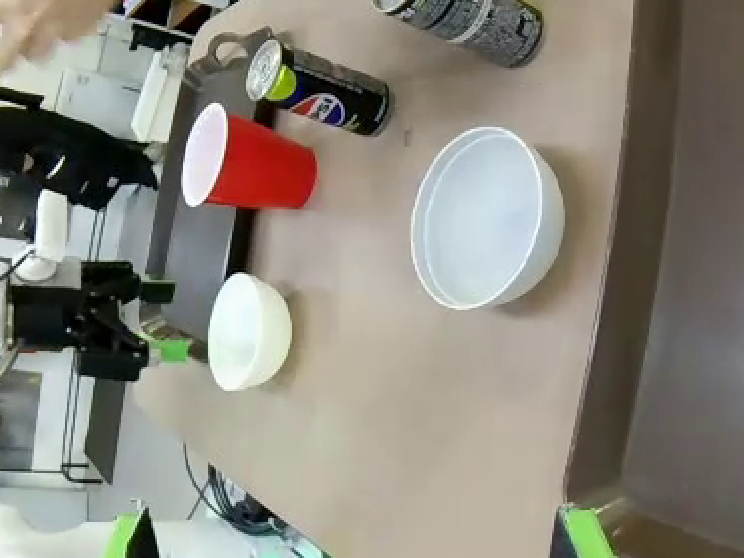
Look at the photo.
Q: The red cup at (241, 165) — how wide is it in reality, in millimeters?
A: About 75 millimeters.
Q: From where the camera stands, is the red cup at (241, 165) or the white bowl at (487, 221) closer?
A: Looks like the white bowl.
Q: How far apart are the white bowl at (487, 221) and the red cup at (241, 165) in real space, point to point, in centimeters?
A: Somewhere around 24.4 centimeters.
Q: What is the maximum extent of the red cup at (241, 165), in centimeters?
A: Roughly 12.2 centimeters.
